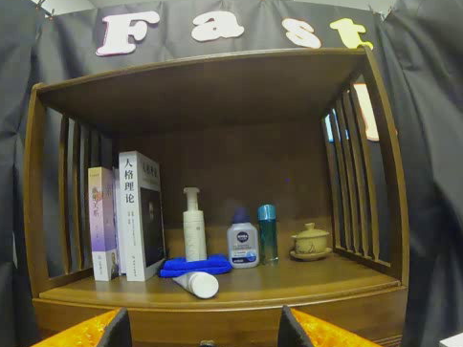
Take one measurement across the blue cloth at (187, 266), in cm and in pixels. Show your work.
Actual size: about 13.4 cm
Edges: (160, 268), (230, 263)
Size in pixels = sqrt((230 - 160)^2 + (268 - 263)^2) = 70 px
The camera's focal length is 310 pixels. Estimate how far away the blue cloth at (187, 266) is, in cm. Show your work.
Distance from the camera = focal length * actual size / size in pixels = 310 * 13.4 / 70 = 59.3 cm
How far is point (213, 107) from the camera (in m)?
0.635
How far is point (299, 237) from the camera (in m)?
0.615
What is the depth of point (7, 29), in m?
1.025
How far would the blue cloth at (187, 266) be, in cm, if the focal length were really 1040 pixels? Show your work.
Distance from the camera = focal length * actual size / size in pixels = 1040 * 13.4 / 70 = 199.1 cm
